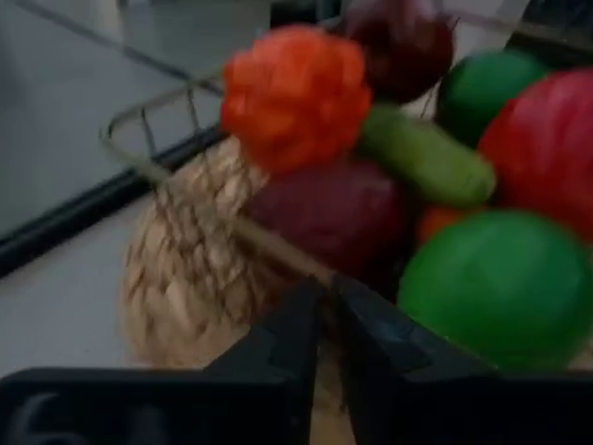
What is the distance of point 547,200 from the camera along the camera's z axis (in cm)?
16.3

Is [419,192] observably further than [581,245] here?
Yes

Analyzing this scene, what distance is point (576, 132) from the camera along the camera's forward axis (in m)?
0.158

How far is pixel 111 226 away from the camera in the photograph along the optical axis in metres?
0.314

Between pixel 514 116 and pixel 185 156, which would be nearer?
pixel 514 116

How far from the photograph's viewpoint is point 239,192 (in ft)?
1.105

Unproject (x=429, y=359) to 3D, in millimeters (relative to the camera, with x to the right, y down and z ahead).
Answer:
(21, 22, 63)

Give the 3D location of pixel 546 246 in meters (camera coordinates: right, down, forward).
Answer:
(0.093, 0.009, 0.147)

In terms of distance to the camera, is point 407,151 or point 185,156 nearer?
point 407,151

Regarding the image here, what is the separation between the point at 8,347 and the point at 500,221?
0.923 ft

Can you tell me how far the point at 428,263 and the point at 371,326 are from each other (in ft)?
0.300

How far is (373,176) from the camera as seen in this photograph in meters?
0.195

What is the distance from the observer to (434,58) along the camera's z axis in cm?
24.8

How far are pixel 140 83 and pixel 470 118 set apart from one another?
2.574 m

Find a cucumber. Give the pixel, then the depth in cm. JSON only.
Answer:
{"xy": [428, 156], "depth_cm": 19.3}

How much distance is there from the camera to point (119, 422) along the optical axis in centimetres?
3.4

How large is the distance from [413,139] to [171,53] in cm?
295.0

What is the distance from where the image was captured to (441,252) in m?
0.156
